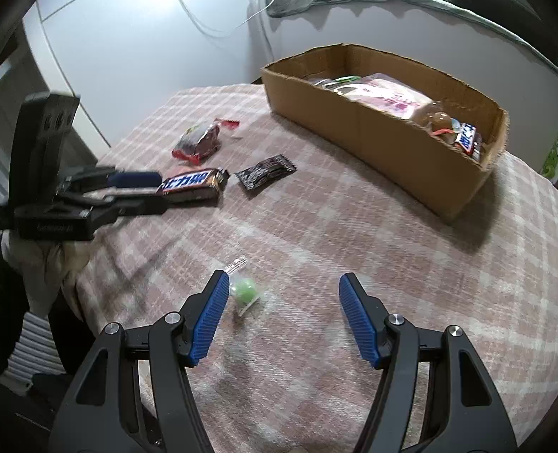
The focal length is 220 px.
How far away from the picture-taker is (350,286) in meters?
0.10

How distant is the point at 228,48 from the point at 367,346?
75.8 centimetres

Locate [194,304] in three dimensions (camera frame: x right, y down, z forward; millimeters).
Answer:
(-36, 33, 85)

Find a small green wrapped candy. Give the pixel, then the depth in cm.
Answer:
[244, 290], 13.4 cm

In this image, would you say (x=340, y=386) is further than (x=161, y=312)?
No

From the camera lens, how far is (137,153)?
29.0 cm

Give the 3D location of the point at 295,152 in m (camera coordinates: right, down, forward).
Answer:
(0.017, -0.074, 0.211)

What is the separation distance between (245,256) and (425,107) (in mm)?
230

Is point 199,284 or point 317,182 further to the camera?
point 317,182

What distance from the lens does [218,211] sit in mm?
189

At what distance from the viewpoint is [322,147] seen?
20.7cm

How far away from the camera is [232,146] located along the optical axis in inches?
9.36

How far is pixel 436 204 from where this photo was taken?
0.14 metres

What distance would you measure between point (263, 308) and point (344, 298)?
54 millimetres

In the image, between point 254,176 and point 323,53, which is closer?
point 254,176

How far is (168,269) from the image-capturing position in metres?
0.17

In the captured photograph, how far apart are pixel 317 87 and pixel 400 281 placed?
165 mm

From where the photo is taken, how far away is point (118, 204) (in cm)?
12.8
